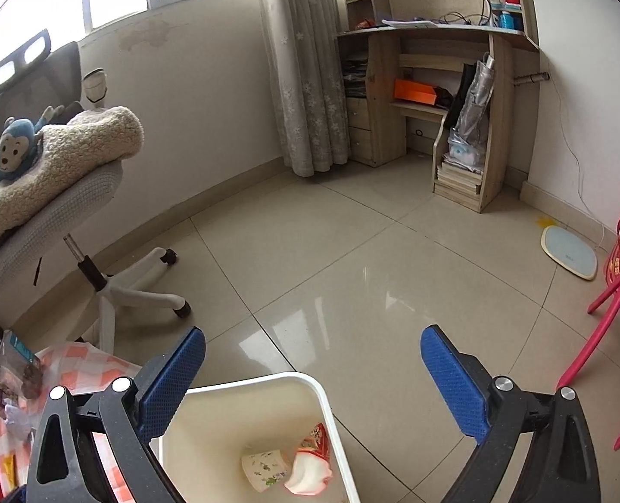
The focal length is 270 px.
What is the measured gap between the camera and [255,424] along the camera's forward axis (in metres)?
0.335

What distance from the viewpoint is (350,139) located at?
130.0 cm

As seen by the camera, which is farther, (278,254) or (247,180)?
(247,180)

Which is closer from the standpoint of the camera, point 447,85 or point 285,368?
point 285,368

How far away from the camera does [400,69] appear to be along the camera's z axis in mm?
1080

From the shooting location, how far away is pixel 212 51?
2.972ft

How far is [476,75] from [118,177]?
1.045 meters

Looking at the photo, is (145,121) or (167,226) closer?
(145,121)

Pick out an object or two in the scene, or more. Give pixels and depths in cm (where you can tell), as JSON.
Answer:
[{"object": "scale", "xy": [569, 257]}, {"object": "office chair", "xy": [56, 216]}, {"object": "squashed red-and-white paper bowl", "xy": [310, 470]}, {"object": "white square bin", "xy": [286, 419], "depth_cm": 33.3}, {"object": "wooden desk", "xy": [435, 104], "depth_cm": 99.4}, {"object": "red stool", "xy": [608, 315]}]

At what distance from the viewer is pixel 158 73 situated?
32.56 inches

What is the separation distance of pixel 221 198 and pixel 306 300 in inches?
32.61

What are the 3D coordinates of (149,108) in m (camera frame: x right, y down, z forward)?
(-0.709, -0.635, 0.891)

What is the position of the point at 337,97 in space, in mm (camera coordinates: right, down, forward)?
(123, -716, 1085)

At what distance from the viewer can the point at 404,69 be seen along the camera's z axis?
1.092 meters

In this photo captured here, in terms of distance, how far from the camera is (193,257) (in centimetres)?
97.4

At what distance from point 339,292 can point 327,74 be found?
0.949 meters

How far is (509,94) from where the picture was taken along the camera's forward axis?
0.664 meters

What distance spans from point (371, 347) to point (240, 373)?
0.326 metres
